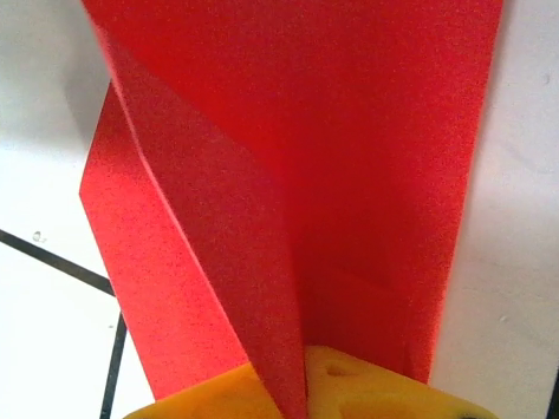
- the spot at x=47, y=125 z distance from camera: 0.15 m
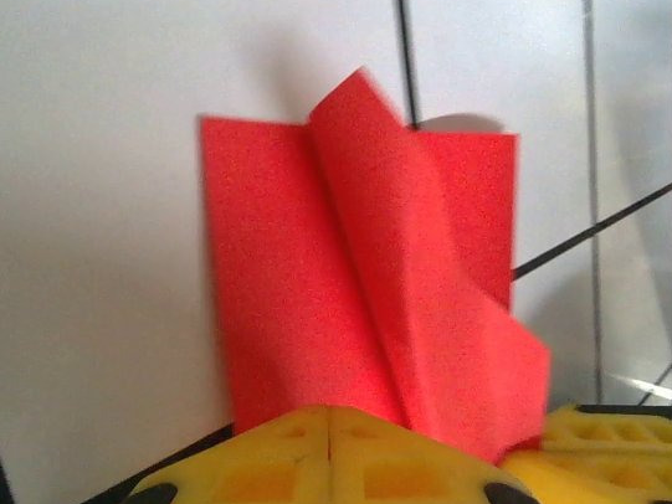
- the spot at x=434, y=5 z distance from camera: 0.12 m
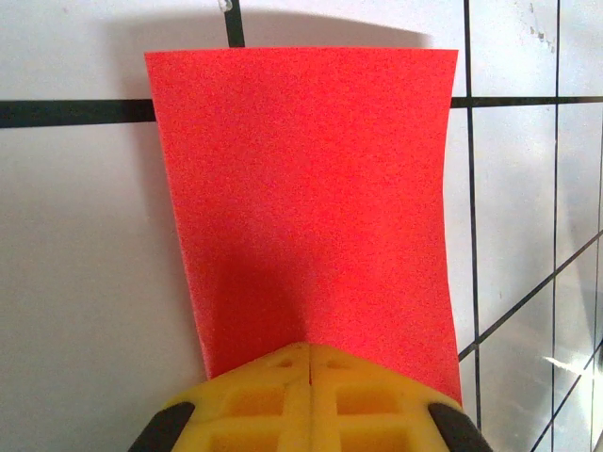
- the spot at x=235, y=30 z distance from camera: 0.08 m
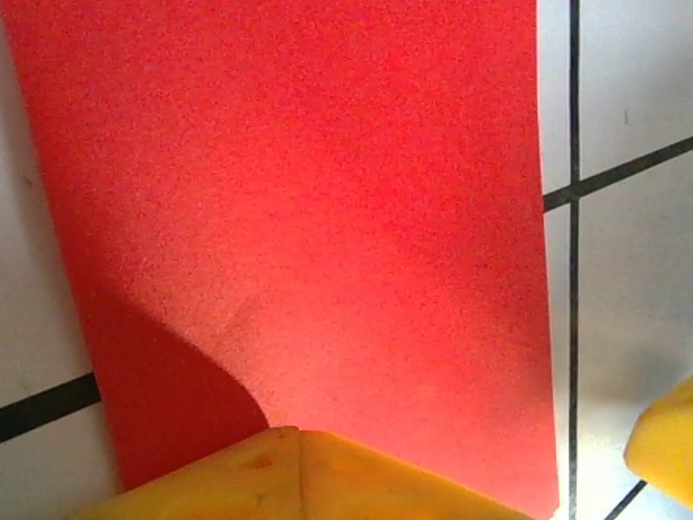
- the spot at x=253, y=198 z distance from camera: 0.08 m
